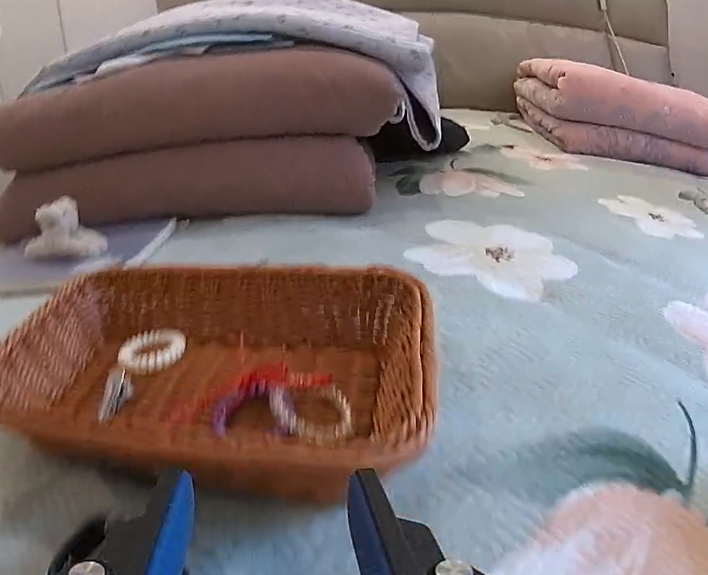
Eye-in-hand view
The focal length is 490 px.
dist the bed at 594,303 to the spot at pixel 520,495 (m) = 0.264
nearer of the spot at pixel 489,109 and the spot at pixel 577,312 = spot at pixel 577,312
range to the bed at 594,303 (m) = 0.448
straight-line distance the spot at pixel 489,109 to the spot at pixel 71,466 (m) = 1.629
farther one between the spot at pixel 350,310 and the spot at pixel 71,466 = spot at pixel 350,310
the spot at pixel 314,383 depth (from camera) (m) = 0.295
